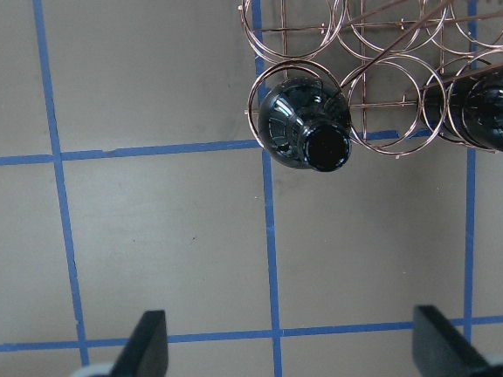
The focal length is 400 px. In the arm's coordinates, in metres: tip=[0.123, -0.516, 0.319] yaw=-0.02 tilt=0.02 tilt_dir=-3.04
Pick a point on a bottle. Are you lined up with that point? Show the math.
Bottle: at (308, 132)
Where the gripper would land: (273, 191)
Offset right in the picture: about 0.016 m
Offset up in the picture: about 0.071 m
Picture right, in the arm's axes = (cos(yaw), sin(yaw)) = (cos(-0.02), sin(-0.02)) = (1.000, -0.020)
Picture up, in the arm's axes = (-sin(yaw), cos(yaw)) = (0.020, 1.000)
Move = offset right * picture right + offset up * picture up = 0.016 * (1.000, -0.020) + 0.071 * (0.020, 1.000) = (0.017, 0.071) m
Target = tip + move = (0.123, -0.516) + (0.017, 0.071) = (0.140, -0.445) m
Length of the move = sqrt(0.017^2 + 0.071^2) = 0.073 m
Lined up (within 0.02 m)? 0.073 >= 0.02, so no
